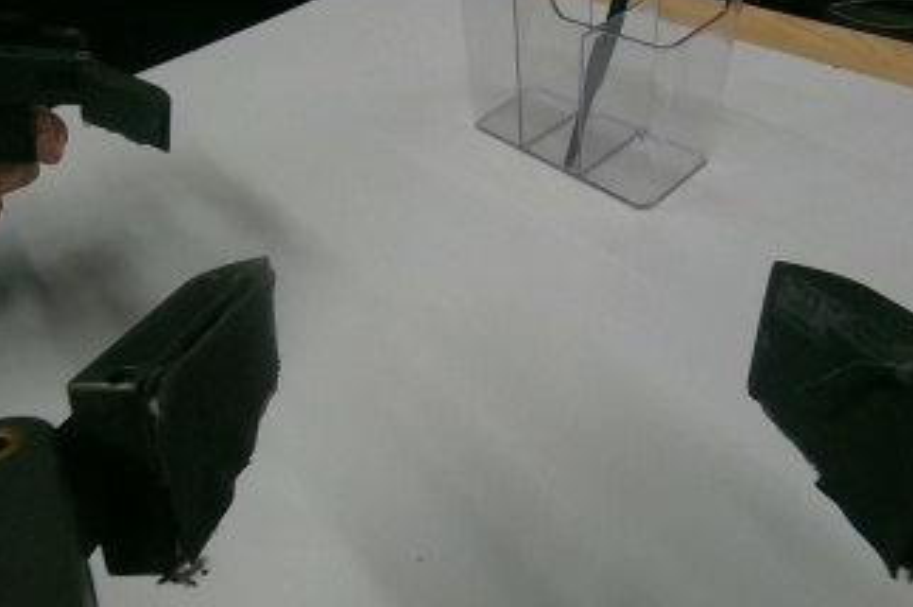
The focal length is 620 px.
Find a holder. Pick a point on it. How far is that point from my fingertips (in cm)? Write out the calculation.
Where the fingertips would meet: at (501, 302), depth ≈ 11.2 cm
Holder: at (619, 78), depth ≈ 26.8 cm
Forward = object depth - fingertip depth = 26.8 - 11.2 = 15.6 cm
Right of the fingertips ≈ 6.4 cm
Down from the fingertips ≈ -8.8 cm
Distance = sqrt(forward^2 + right^2 + down^2) = sqrt(15.6^2 + 6.4^2 + (-8.8)^2) = 19.0 cm
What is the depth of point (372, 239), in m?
0.32
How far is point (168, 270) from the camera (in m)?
0.32
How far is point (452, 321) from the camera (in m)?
0.27
